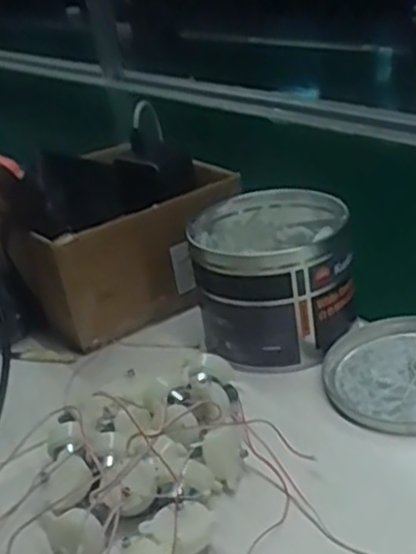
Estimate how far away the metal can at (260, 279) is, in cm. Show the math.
Edge pixels: (272, 188), (272, 371)
Actual size ≈ 15.3 cm
Size in the image = 371 − 188 = 183 px
Focal length ≈ 730 px
Distance = focal length × actual size ÷ size in the image = 730 × 15.3 ÷ 183 = 61.0 cm
